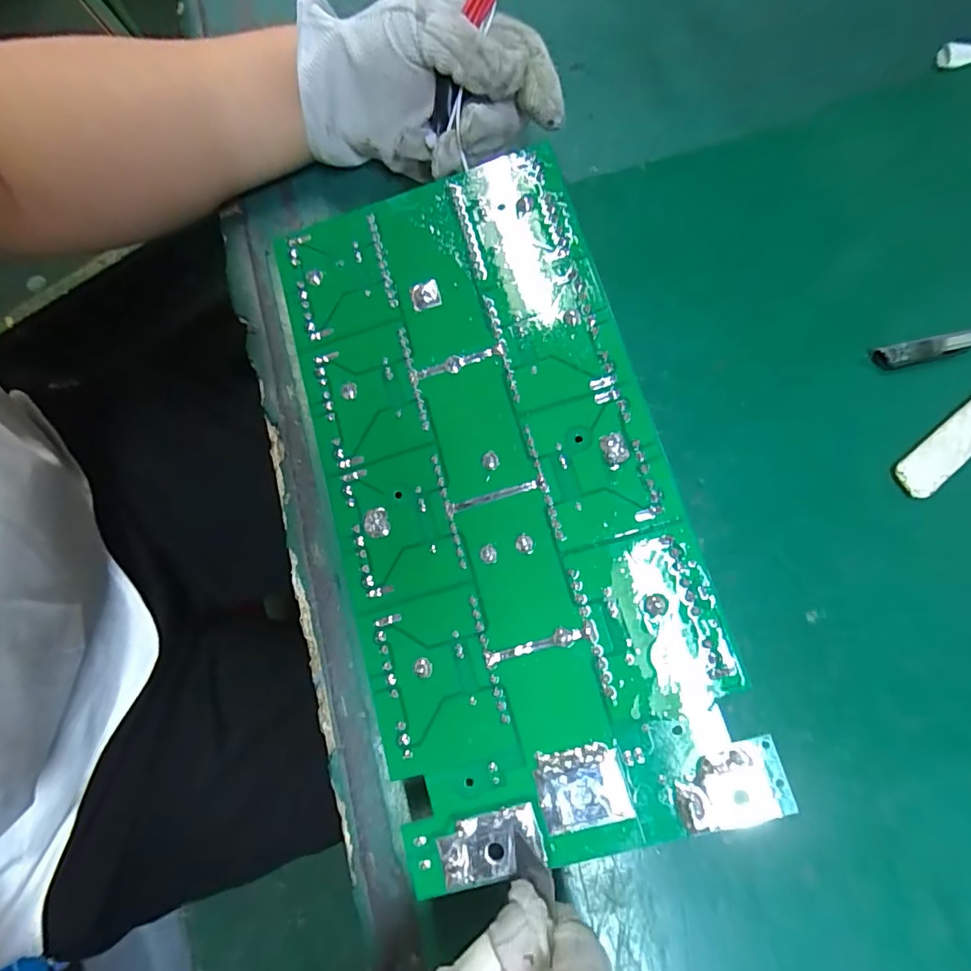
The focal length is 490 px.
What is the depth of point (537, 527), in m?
0.198
